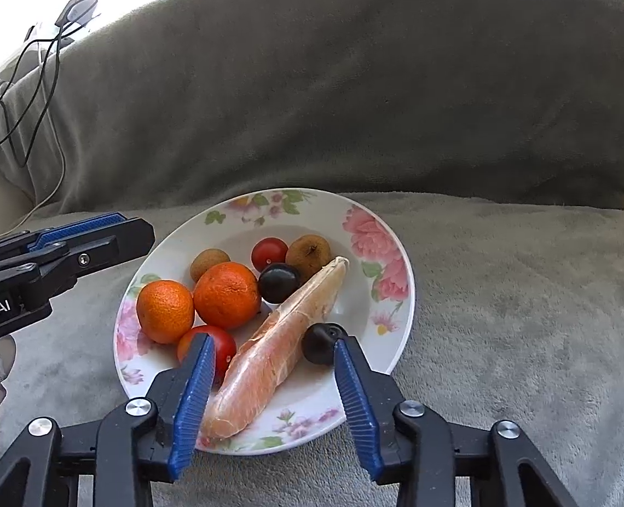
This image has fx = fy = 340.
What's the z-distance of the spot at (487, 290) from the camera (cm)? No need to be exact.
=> 19 centimeters
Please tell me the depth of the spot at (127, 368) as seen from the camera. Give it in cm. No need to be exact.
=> 16 centimeters
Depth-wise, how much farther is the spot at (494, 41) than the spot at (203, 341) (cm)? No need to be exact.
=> 6 centimeters
